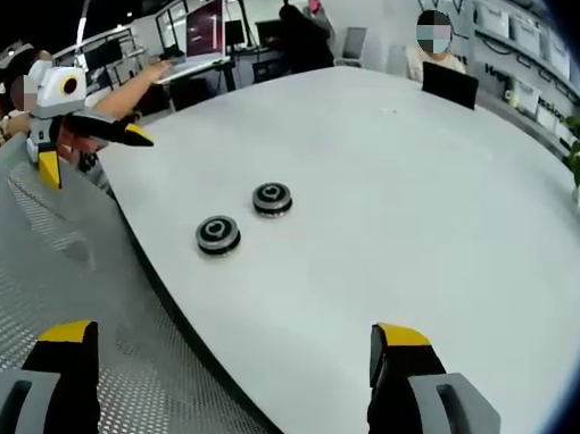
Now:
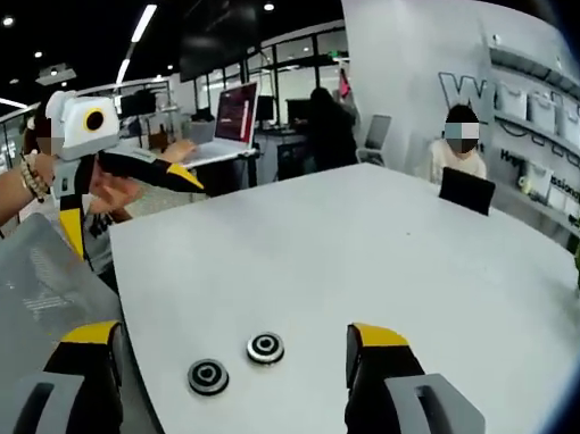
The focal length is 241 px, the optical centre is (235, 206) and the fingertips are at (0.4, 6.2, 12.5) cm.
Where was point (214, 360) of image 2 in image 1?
[221, 216]
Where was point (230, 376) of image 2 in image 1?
[240, 230]
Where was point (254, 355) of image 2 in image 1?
[261, 204]
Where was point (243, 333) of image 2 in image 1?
[246, 192]
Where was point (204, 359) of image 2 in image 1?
[210, 217]
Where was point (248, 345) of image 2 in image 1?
[253, 196]
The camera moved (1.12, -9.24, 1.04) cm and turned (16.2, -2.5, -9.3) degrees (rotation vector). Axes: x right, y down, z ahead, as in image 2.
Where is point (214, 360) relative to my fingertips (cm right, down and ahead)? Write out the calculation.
Same point in image 1: (221, 216)
Lens distortion: too large to triangulate
Depth by eye ≈ 22.4 cm
Right of the camera ≈ -2.3 cm
Down from the camera ≈ 16.9 cm
From the fingertips = (right, down, depth) - fingertips = (-2.3, 16.9, 22.4) - (0.4, 6.2, 12.5) = (-2.7, 10.7, 9.9) cm
Between the fingers? no
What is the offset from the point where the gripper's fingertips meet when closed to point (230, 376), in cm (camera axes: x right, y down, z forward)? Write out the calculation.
Same point in image 1: (240, 230)
Lens distortion: too large to triangulate
Depth by eye ≈ 21.9 cm
Right of the camera ≈ -0.6 cm
Down from the camera ≈ 19.0 cm
From the fingertips = (right, down, depth) - fingertips = (-0.6, 19.0, 21.9) - (0.4, 6.2, 12.5) = (-1.0, 12.8, 9.4) cm
Between the fingers? no
